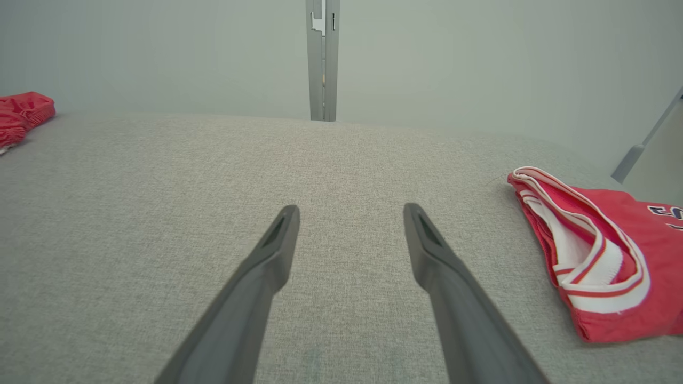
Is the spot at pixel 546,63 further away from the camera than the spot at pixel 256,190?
yes
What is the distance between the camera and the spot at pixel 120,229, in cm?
The spot at pixel 120,229 has a depth from the camera of 21.7 centimetres.
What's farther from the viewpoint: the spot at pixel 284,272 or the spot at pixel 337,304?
For the spot at pixel 284,272 versus the spot at pixel 337,304, the deeper object is the spot at pixel 337,304.
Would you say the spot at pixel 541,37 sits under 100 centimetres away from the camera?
yes
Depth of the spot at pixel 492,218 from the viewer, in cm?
As far as I can tell, the spot at pixel 492,218 is 25.1 centimetres from the camera.
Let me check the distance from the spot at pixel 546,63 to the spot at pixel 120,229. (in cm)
The straight-line distance between the spot at pixel 546,63 and the spot at pixel 120,229 is 89.2 centimetres.
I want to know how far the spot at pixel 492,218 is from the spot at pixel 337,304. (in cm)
The distance of the spot at pixel 492,218 from the spot at pixel 337,304 is about 17.2 centimetres.
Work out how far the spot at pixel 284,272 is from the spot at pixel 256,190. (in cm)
The spot at pixel 256,190 lies at a distance from the spot at pixel 284,272 of about 19.0 centimetres.
